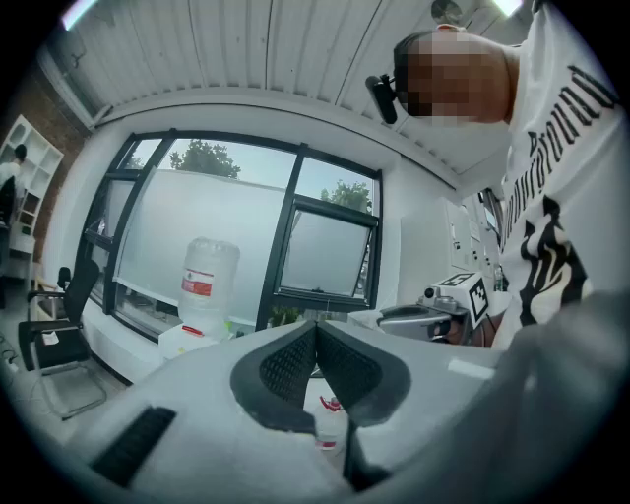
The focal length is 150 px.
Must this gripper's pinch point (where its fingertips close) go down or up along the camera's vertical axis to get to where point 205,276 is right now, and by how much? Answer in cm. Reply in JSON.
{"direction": "down", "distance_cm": 6.6}

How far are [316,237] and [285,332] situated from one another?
1.31 m

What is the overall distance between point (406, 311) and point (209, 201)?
160.1cm

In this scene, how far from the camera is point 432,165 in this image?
145.3 centimetres

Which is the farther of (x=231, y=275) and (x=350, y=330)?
(x=231, y=275)

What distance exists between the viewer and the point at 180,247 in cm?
106.2

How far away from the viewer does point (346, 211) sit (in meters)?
1.39

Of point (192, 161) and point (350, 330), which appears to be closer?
point (350, 330)

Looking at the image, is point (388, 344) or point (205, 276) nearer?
point (388, 344)

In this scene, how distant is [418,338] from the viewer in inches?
6.06

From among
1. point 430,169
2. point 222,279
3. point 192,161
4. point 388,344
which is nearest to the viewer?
point 388,344

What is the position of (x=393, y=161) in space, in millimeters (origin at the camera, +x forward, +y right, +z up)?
(1444, 892, 1002)

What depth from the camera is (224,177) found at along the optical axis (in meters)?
1.26

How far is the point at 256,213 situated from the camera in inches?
49.75

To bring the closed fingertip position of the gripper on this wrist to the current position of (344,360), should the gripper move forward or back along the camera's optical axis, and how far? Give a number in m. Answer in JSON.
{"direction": "back", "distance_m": 0.039}

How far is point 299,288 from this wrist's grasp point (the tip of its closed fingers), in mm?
1300

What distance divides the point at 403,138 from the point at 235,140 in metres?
1.93

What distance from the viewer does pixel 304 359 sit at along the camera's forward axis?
3.26 inches

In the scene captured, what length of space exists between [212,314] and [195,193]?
1246mm

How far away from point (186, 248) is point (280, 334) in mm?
1497

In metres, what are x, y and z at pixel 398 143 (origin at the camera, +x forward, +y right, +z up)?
(1.326, 0.926, 1.189)

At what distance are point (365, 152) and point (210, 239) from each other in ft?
5.64

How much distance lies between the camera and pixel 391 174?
1.44m

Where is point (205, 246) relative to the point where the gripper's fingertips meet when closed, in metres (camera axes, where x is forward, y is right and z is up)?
(0.486, -0.517, 0.066)

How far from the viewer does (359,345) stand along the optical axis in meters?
0.07

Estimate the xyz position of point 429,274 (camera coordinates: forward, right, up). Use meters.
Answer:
(0.811, 0.734, -0.160)

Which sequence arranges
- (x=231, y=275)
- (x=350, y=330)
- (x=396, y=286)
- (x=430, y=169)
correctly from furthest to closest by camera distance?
1. (x=430, y=169)
2. (x=396, y=286)
3. (x=231, y=275)
4. (x=350, y=330)
